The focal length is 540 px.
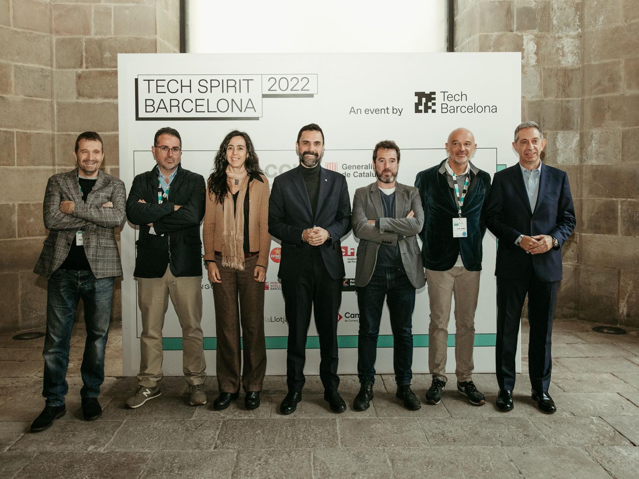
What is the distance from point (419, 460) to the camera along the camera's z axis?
2904 millimetres

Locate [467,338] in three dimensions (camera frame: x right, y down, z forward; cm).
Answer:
(105, 70, 382)

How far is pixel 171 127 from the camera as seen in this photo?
13.7 feet

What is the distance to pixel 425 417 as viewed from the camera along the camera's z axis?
11.5ft

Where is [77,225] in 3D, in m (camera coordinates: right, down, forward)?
(-1.51, -0.09, 3.35)

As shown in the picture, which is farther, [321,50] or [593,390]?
[321,50]

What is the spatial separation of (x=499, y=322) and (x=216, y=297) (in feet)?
6.43

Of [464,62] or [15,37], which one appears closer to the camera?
[464,62]

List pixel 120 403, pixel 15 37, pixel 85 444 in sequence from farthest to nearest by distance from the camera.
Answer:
pixel 15 37, pixel 120 403, pixel 85 444

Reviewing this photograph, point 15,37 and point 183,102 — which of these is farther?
point 15,37

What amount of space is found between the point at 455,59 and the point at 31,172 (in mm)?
4610

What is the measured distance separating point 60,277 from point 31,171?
10.2 feet

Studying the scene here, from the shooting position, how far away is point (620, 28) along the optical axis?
5945mm

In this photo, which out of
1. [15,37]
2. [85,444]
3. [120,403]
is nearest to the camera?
[85,444]

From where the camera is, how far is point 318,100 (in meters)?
4.24

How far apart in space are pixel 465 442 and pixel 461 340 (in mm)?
870

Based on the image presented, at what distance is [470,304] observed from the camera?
378 centimetres

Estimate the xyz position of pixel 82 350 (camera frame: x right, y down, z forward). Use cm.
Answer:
(-226, 106, 512)

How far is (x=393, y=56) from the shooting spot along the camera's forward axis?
4.23 meters

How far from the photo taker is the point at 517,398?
3815 mm

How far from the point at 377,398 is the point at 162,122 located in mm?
2643

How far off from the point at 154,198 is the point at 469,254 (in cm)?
220

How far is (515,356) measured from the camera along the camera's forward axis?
393 centimetres
